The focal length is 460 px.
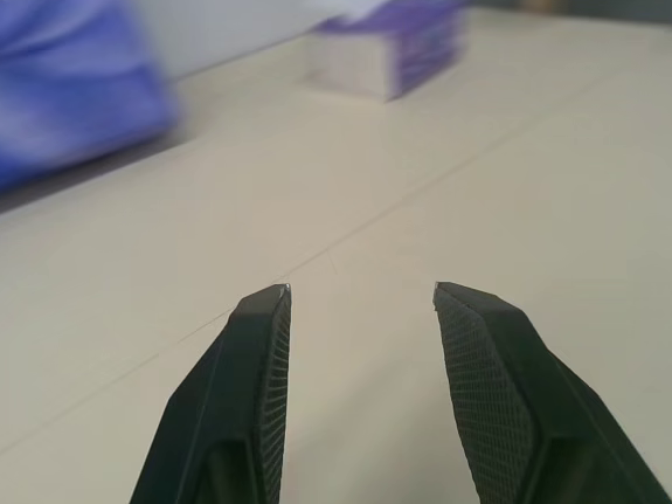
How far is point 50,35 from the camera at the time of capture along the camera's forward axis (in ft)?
1.122

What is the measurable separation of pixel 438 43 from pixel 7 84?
376mm

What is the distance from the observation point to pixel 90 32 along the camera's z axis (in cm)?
35.3

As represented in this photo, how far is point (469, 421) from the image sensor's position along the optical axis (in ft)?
0.269

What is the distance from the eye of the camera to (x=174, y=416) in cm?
6.3

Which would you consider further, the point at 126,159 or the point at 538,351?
the point at 126,159

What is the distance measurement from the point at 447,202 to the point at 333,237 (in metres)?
0.077

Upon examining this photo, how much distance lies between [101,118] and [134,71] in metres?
0.048

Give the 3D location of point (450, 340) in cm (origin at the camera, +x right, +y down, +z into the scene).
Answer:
(2.3, 1.8, 9.3)

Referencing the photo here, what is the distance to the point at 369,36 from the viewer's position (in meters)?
0.409

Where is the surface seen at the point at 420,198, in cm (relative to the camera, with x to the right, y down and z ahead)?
(5.6, -3.5, 30.6)

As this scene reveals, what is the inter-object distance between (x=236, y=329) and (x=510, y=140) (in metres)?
0.331

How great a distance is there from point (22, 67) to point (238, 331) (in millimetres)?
372

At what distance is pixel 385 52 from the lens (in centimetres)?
41.1

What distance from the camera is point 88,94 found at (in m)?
0.361

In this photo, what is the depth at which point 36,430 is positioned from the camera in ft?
0.611

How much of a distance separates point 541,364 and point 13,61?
408mm

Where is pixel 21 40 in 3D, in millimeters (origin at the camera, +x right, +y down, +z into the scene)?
(-231, -156, 332)

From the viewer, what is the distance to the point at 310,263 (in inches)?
10.31

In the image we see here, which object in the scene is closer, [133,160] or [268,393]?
[268,393]
